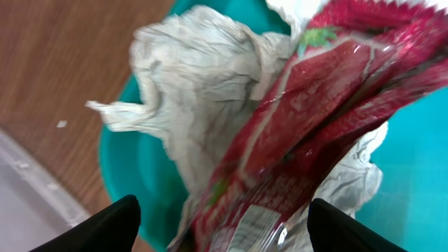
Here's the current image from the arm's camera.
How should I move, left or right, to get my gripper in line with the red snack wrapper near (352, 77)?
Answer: right
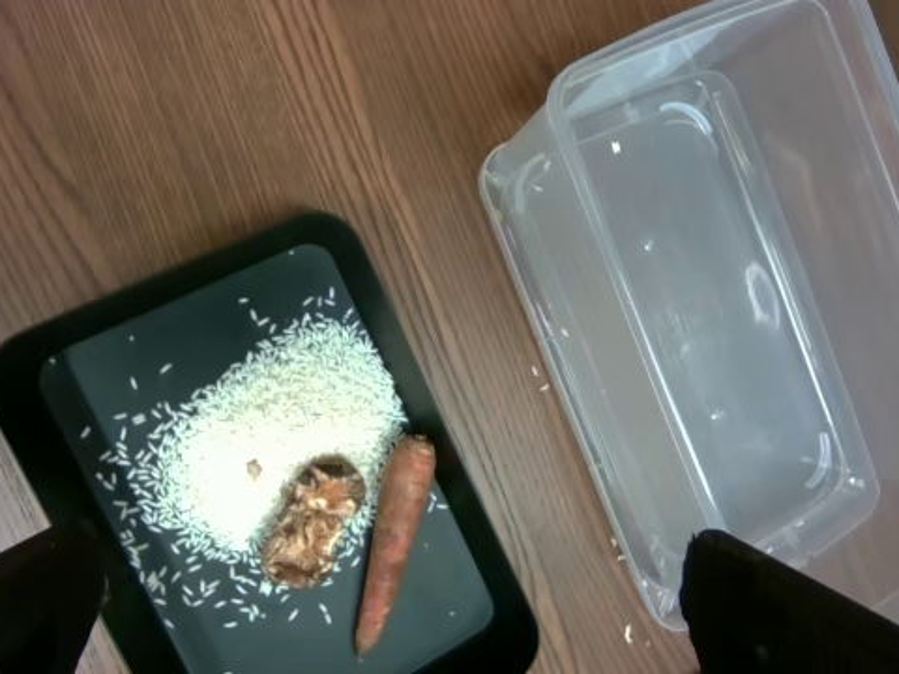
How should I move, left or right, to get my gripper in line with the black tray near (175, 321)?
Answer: left
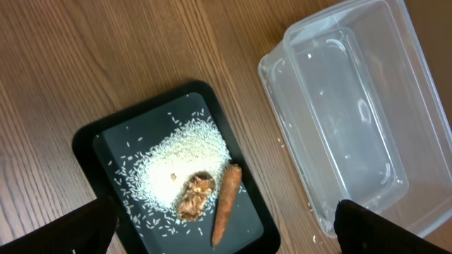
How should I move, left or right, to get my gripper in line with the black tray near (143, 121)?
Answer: left
